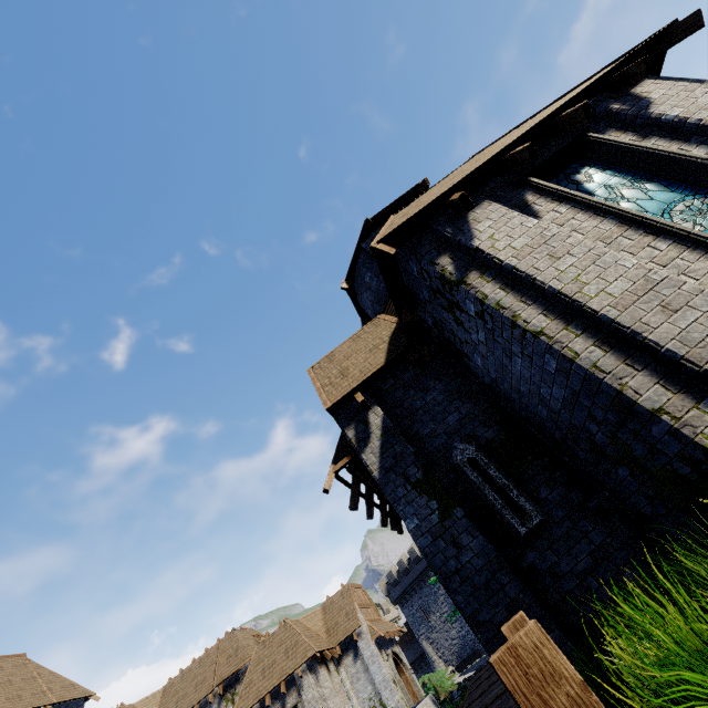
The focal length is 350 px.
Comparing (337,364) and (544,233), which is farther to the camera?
(337,364)

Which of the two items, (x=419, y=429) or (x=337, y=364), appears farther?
(x=337, y=364)

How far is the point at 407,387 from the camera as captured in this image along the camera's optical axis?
27.4 ft

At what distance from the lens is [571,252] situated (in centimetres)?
494

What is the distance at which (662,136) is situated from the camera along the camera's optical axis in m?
5.84

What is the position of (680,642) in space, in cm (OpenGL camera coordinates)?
(261, -230, -282)

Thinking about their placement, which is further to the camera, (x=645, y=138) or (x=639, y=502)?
(x=645, y=138)

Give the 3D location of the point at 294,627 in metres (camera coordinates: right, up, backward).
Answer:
(-4.33, -20.02, -25.89)

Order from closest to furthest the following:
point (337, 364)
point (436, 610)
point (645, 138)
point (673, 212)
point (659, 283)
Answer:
point (659, 283)
point (673, 212)
point (645, 138)
point (337, 364)
point (436, 610)

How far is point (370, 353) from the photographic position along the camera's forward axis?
9484mm

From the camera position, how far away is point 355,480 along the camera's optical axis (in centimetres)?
881

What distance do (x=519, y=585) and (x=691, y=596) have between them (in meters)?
2.37

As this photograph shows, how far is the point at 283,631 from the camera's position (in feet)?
86.3

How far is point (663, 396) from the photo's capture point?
3766mm

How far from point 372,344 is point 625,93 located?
7.25m

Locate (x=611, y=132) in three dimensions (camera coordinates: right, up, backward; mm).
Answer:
(4592, 3960, -6320)

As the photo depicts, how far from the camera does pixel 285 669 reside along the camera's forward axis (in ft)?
77.5

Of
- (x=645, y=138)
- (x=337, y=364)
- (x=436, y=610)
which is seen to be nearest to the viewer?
(x=645, y=138)

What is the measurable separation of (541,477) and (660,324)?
351 cm

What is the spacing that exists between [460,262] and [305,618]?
106ft

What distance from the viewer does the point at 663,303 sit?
411cm

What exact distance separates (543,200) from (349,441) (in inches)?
248

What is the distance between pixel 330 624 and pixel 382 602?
3543 cm
